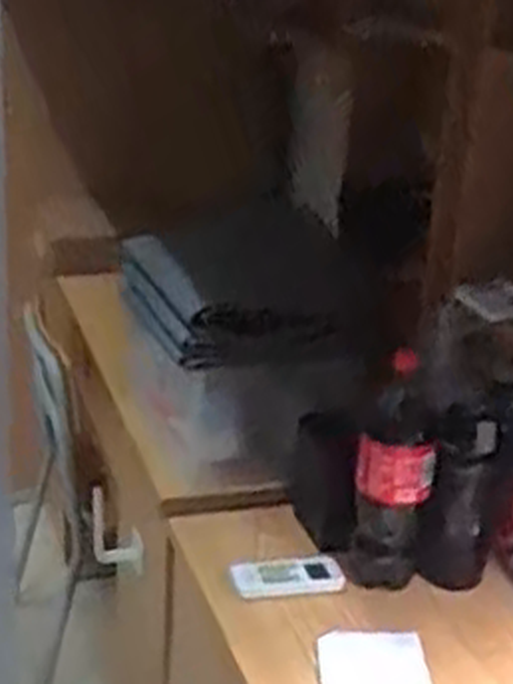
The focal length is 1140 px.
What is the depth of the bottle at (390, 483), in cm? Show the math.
Endpoints: (408, 348), (381, 588)
Physical span ≈ 26.2 cm
Span in the image = sqrt((408 - 381)^2 + (588 - 348)^2) = 242 px
Distance = focal length * physical span / span in the image = 1140 * 26.2 / 242 = 123.4 cm
